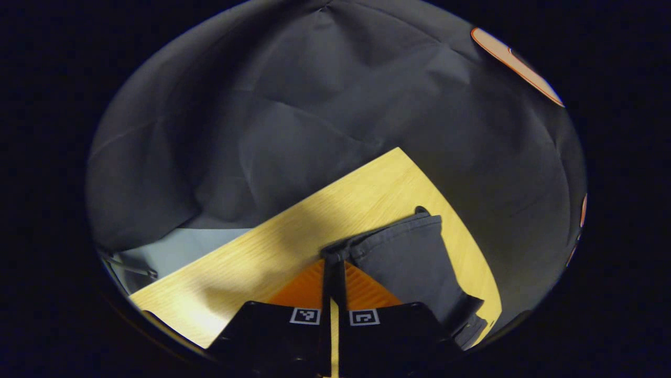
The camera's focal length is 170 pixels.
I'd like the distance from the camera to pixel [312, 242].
15.9 cm
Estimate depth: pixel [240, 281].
11.2 cm
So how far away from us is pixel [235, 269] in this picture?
11.6 cm
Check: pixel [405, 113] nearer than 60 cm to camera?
yes
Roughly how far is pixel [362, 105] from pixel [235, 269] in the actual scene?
33.9 cm
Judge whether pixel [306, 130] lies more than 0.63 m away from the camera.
no
